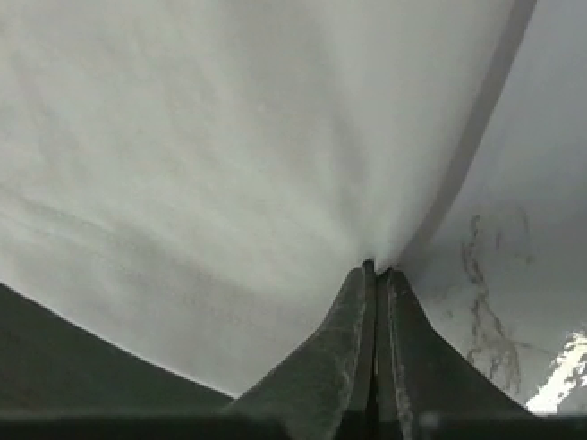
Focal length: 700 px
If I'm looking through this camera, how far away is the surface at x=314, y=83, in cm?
approx. 13 cm
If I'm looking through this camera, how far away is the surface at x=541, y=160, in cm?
approx. 12 cm
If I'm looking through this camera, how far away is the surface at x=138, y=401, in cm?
approx. 22 cm
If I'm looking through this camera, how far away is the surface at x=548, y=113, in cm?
approx. 12 cm
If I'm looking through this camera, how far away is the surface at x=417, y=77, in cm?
approx. 12 cm
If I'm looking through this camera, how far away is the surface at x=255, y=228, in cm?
approx. 15 cm
